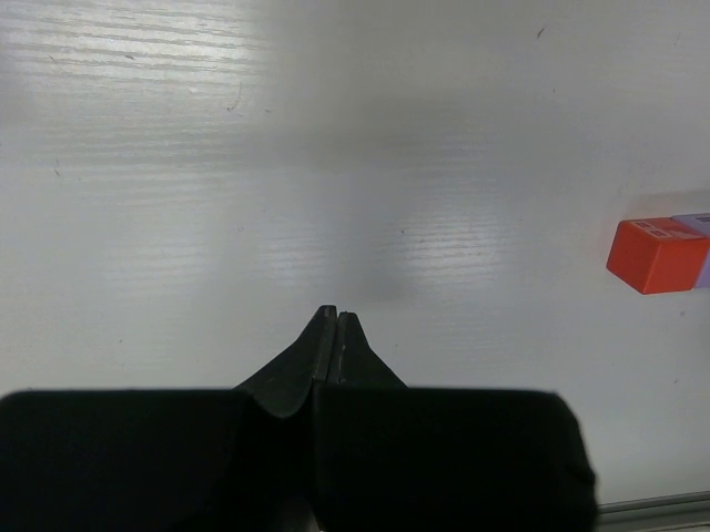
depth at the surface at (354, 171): 19.9 cm.
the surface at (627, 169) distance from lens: 21.9 cm.
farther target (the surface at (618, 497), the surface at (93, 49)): The surface at (618, 497).
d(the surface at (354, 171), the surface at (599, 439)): 27.9 cm.
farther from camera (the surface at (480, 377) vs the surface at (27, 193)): The surface at (480, 377).
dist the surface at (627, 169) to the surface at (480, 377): 14.3 cm.
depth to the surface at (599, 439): 32.2 cm.
